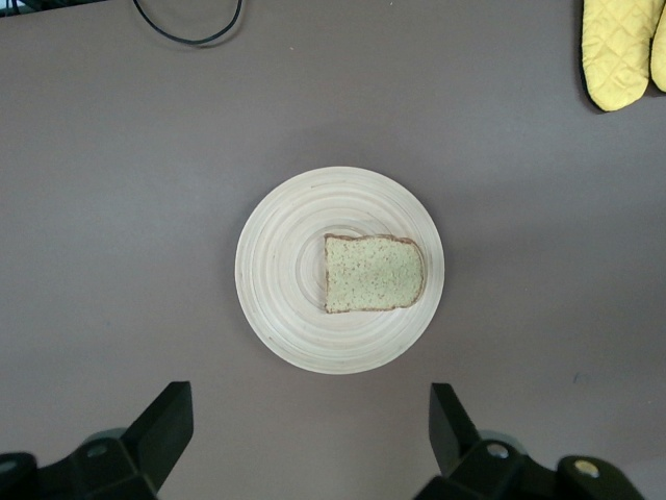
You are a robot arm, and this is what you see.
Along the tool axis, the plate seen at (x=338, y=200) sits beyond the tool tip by 42.3 cm.
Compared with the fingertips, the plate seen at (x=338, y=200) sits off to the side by 1.3 cm right.
